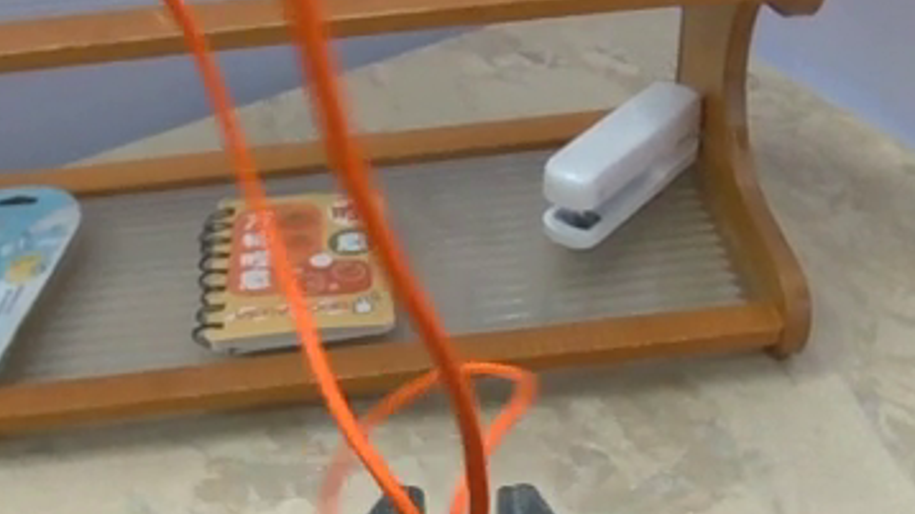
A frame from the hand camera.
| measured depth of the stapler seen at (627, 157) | 19.7 in |
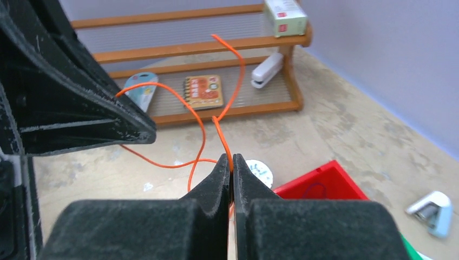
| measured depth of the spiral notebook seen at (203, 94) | 20.7 in |
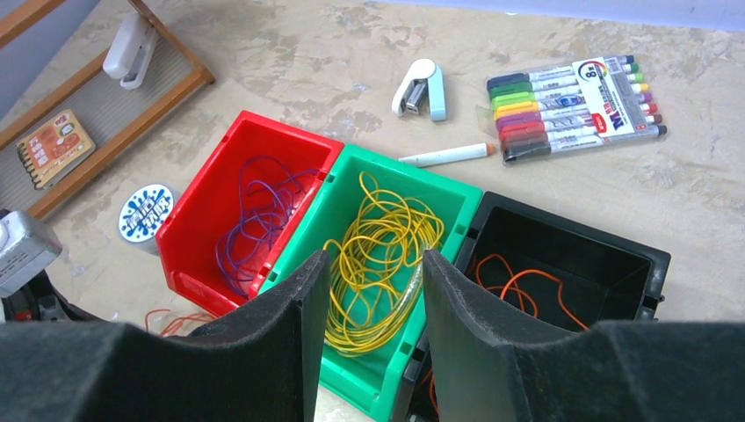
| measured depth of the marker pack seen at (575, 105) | 14.2 in |
